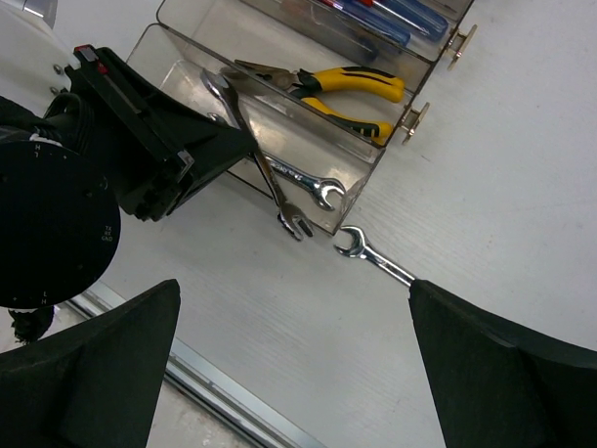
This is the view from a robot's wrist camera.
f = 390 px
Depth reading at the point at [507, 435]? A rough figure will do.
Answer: That's 8 centimetres.
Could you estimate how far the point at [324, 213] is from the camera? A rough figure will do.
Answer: Roughly 36 centimetres from the viewpoint.
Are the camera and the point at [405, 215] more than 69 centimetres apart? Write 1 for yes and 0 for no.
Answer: 0
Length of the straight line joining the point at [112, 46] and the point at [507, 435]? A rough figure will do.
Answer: I get 45 centimetres.
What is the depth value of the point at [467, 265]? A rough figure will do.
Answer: 35 centimetres or so.
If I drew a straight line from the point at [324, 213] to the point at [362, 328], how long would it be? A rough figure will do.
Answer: Around 11 centimetres.
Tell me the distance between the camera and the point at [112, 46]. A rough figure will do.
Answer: Its depth is about 39 centimetres.
